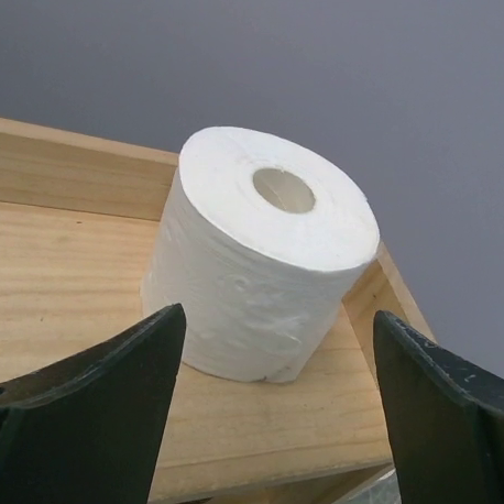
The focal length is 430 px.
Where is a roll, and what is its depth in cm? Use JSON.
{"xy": [261, 253], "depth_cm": 18.5}
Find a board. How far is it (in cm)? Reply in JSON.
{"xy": [43, 275], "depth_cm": 24.5}
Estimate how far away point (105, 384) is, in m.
0.091
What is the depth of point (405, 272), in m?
0.661
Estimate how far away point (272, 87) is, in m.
0.415
